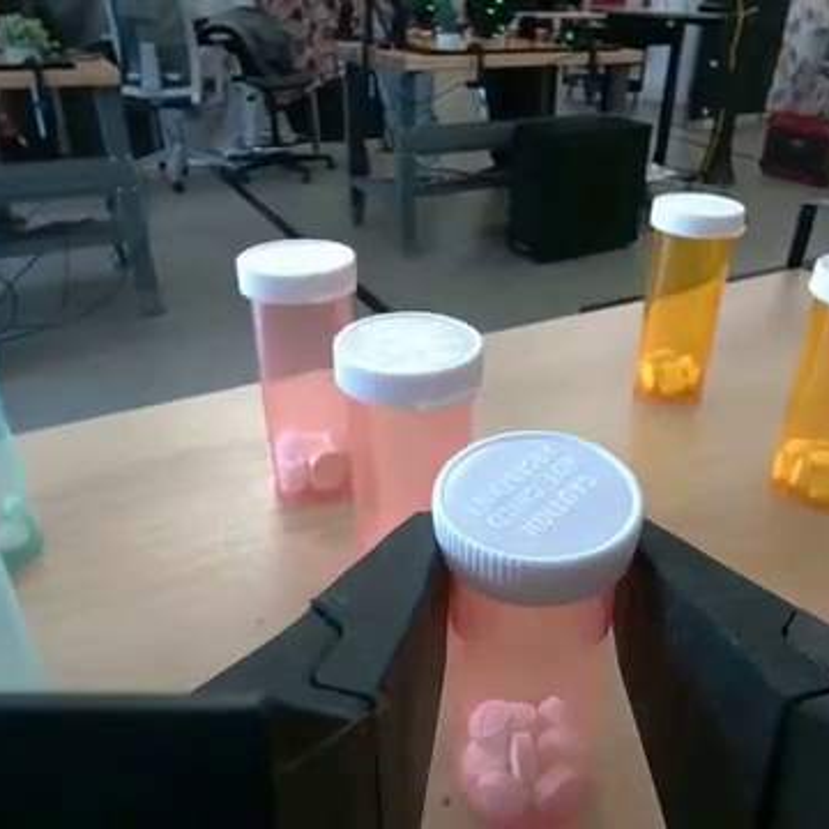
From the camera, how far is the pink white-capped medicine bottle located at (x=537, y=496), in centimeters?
I'd estimate 9.6 cm.

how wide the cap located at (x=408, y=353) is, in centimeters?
The cap located at (x=408, y=353): about 2.6 cm.

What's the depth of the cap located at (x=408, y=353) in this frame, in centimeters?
Roughly 13.1 cm from the viewpoint.

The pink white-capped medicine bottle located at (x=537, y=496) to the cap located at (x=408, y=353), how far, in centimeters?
roughly 4.6 cm

